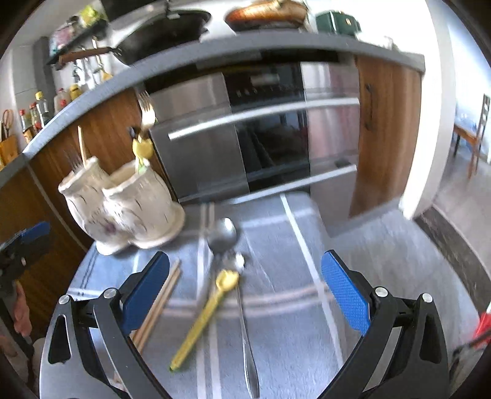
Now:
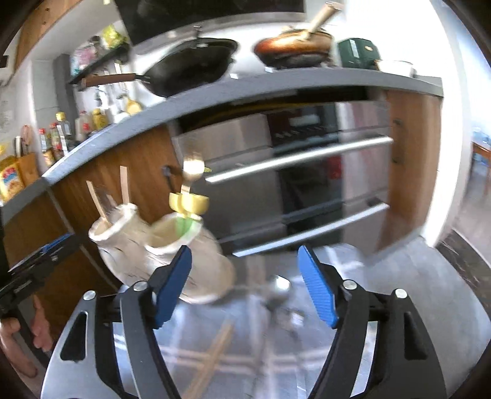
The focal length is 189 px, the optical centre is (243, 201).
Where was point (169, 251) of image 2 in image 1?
[119, 191]
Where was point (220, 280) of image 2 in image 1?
[170, 225]
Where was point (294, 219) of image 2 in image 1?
[257, 177]
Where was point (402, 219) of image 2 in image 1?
[376, 187]
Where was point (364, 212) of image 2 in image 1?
[331, 172]
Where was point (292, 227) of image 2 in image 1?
[255, 184]
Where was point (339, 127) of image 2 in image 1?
[302, 87]
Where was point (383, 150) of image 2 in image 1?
[351, 112]
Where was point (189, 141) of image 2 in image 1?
[152, 102]
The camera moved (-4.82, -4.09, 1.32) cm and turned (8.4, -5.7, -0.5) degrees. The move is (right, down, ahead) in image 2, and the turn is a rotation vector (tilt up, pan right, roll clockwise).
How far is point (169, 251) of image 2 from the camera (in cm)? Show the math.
Same point in image 1: (119, 191)
Lens distortion: too large to triangulate
Depth by eye ≈ 19.4 cm
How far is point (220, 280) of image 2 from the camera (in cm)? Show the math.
Same point in image 1: (170, 225)
Lens distortion: too large to triangulate
Depth by eye ≈ 24.8 cm
